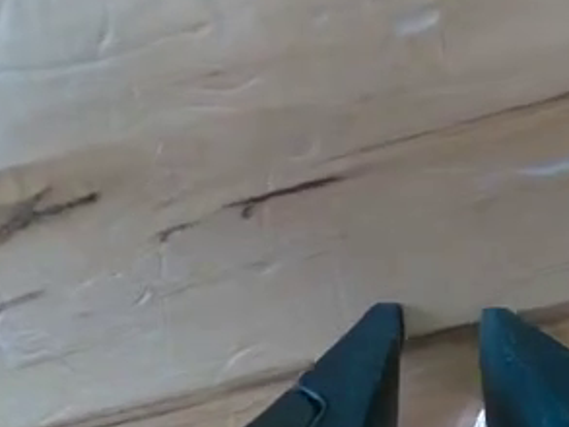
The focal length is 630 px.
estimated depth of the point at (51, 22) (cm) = 9
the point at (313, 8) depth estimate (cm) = 8
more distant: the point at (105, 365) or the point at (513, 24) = point at (105, 365)
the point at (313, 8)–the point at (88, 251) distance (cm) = 5
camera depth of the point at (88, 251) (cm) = 10
